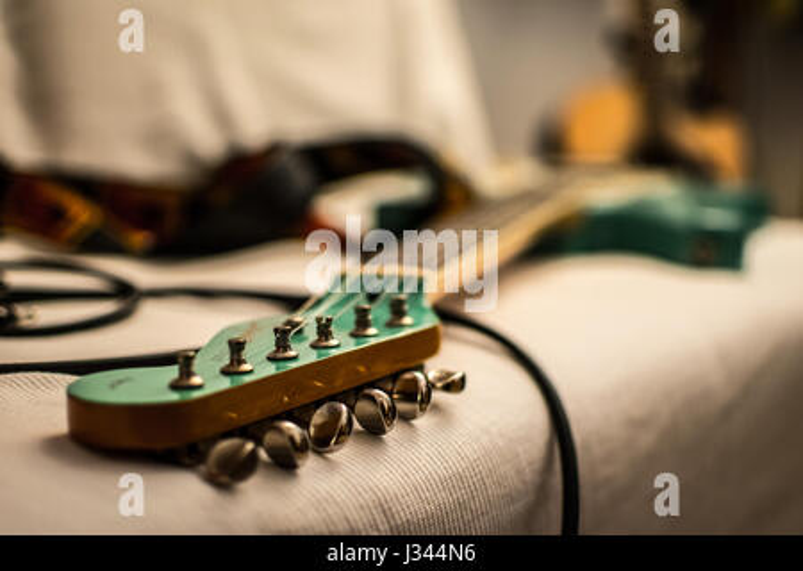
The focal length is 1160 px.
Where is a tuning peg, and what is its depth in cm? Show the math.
Position in the image: (232, 461)
Endpoints: (207, 475), (256, 446)
Size in the image = √((256 − 207)² + (475 − 446)²) = 57 px
True size ≈ 1.7 cm
Depth = focal length × true size ÷ size in the image = 1160 × 1.7 ÷ 57 = 34.6 cm
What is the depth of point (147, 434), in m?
0.348
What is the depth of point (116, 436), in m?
0.353
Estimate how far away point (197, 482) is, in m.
0.361
